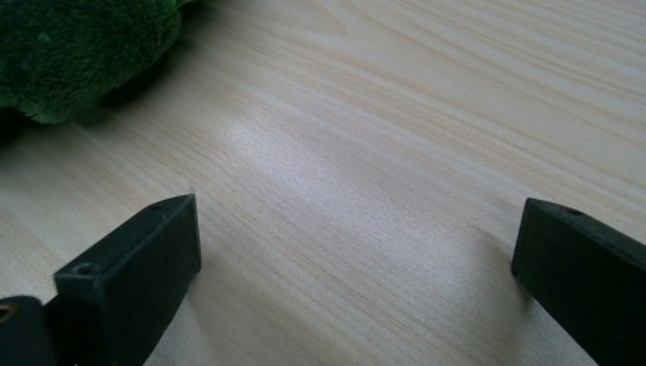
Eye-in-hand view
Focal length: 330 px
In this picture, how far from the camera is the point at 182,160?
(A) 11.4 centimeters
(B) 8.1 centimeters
(A) 11.4 centimeters
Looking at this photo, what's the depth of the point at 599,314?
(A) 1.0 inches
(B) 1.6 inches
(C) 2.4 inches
(C) 2.4 inches
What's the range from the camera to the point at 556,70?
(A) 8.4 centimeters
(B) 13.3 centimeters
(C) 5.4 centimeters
(B) 13.3 centimeters
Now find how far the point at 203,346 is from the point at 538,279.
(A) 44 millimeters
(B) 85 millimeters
(B) 85 millimeters
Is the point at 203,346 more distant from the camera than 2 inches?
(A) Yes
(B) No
(A) Yes
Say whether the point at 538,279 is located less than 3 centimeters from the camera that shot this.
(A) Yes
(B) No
(B) No
